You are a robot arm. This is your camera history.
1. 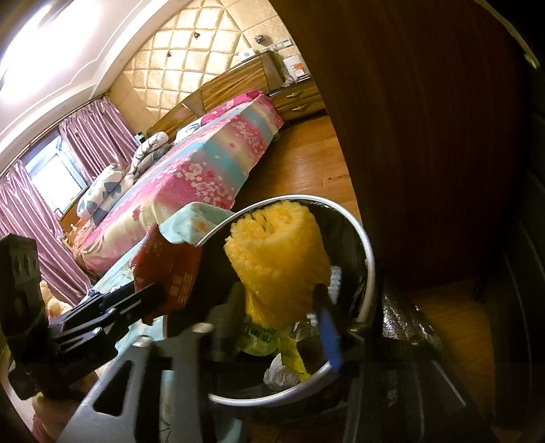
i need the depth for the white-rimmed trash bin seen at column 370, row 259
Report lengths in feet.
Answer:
0.4
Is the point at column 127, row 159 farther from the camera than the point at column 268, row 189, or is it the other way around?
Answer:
point at column 127, row 159
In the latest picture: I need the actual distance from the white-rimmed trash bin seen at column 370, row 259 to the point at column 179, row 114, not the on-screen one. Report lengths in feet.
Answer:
9.2
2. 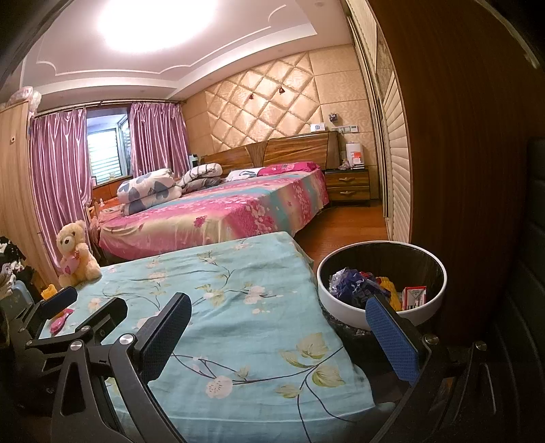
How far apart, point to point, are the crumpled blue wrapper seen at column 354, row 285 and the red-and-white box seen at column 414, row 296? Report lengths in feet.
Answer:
0.3
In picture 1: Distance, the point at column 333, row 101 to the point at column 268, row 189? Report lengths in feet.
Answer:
3.5
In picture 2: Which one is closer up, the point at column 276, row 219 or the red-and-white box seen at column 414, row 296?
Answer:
red-and-white box seen at column 414, row 296
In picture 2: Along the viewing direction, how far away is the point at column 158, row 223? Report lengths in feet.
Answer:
3.3
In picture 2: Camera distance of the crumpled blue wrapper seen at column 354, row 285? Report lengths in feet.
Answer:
0.8
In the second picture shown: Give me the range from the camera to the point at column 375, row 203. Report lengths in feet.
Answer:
7.2
